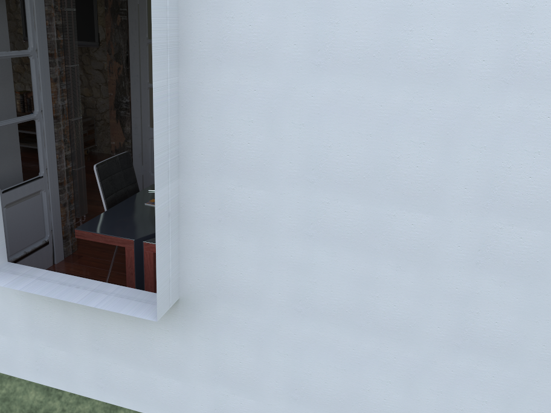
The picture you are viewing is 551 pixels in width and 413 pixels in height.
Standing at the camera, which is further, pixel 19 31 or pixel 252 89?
pixel 19 31

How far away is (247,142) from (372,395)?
1190 mm

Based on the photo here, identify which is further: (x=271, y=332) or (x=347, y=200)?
(x=271, y=332)

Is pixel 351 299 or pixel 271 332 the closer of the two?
pixel 351 299

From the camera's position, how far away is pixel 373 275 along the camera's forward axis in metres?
2.13

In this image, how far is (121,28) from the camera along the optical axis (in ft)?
17.1

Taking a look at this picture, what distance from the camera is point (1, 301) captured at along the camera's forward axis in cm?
277

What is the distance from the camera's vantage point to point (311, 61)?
1.92 meters

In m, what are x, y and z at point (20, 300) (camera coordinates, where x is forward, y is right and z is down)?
(2.73, -1.30, 0.48)

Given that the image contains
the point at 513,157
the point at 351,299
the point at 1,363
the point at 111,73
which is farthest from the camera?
the point at 111,73

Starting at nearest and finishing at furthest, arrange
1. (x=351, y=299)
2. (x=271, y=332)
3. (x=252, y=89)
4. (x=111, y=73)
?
(x=252, y=89)
(x=351, y=299)
(x=271, y=332)
(x=111, y=73)

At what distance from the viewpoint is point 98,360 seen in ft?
8.87

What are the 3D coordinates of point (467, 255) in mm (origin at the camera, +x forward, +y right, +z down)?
(1996, 707, 181)

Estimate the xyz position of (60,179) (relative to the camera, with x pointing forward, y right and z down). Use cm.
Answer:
(402, -163, -20)

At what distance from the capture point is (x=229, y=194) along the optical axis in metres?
2.19

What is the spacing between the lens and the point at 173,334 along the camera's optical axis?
2.51 metres

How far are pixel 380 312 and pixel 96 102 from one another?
229 inches

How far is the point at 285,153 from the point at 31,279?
139 cm

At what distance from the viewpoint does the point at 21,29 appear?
692cm

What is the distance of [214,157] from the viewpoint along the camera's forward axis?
2.16 m

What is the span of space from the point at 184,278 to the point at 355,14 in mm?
1321

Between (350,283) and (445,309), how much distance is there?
37 centimetres

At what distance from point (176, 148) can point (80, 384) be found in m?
1.45
